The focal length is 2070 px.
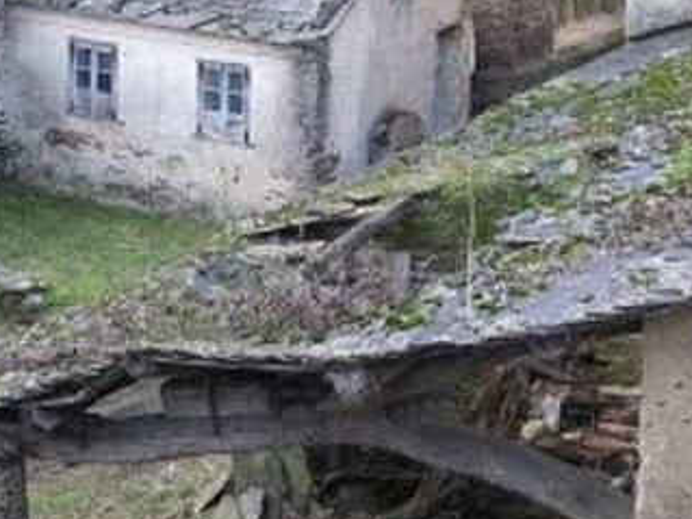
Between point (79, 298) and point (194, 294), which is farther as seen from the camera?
point (79, 298)

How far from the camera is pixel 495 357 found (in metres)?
10.2

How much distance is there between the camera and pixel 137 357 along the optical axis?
10690 mm

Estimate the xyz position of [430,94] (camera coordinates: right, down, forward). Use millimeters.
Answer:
(1018, -1987, 24944)

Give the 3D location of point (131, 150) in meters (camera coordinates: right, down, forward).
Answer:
(-2.45, -1.24, 23.45)

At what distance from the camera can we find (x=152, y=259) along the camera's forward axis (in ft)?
71.4

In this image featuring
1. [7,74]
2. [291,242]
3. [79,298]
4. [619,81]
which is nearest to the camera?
[291,242]

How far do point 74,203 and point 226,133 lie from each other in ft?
7.25

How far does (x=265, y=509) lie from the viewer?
14.5 m

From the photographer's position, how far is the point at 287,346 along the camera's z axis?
34.7 ft

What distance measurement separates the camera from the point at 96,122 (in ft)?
77.5

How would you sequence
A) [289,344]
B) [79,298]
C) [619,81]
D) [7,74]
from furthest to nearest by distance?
1. [7,74]
2. [79,298]
3. [619,81]
4. [289,344]

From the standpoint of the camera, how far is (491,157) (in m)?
13.9

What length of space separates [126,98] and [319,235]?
11098 millimetres

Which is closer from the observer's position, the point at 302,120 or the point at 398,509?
the point at 398,509

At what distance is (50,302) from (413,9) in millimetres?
6441

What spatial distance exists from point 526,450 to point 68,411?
2.55 meters

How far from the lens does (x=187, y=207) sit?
76.1ft

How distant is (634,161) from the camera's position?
41.1 ft

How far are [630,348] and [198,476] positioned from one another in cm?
358

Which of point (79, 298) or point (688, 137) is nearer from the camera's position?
point (688, 137)

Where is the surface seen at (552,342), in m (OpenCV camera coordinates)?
(0.97, 0.39, 9.91)

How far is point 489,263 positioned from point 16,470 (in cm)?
308
